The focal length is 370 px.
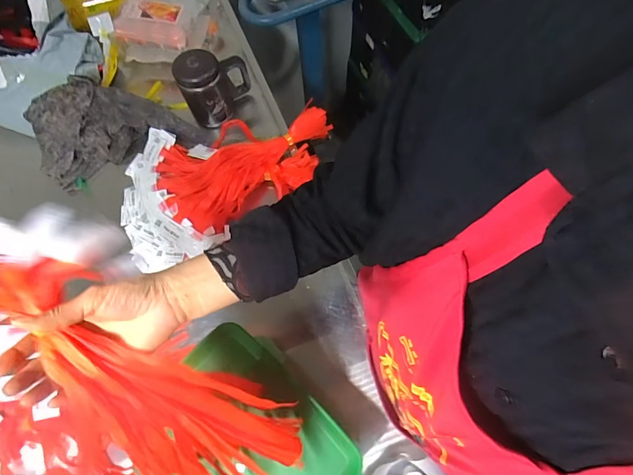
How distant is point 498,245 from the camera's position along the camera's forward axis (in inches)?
8.82

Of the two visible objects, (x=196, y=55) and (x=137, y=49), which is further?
(x=137, y=49)

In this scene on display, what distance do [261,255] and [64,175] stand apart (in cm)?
65.7

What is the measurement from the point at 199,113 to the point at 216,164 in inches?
7.60

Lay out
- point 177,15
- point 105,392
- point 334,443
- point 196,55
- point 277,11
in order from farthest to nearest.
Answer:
point 277,11 > point 177,15 > point 196,55 > point 334,443 > point 105,392

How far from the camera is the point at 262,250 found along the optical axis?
1.273 ft

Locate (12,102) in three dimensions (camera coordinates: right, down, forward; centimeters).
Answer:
(-67.0, -29.8, 81.6)

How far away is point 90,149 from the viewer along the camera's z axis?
0.821 meters

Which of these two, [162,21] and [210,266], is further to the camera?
[162,21]

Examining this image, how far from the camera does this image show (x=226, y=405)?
1.363ft

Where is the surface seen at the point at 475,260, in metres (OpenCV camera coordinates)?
(0.104, 0.015, 0.241)

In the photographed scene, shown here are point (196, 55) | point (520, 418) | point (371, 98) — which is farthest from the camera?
point (371, 98)

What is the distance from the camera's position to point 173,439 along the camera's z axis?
1.287 feet

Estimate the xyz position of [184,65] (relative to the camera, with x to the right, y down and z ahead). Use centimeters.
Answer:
(-26.3, -34.4, 74.1)

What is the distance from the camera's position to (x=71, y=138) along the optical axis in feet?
2.652

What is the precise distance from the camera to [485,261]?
9.22 inches

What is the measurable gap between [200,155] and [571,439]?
78.7cm

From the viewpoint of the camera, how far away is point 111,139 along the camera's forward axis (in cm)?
80.7

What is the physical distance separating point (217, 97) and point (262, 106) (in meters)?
0.160

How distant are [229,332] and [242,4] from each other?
35.20 inches

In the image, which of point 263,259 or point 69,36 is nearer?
point 263,259

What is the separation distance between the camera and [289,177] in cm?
75.3

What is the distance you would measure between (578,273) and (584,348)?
4.5cm
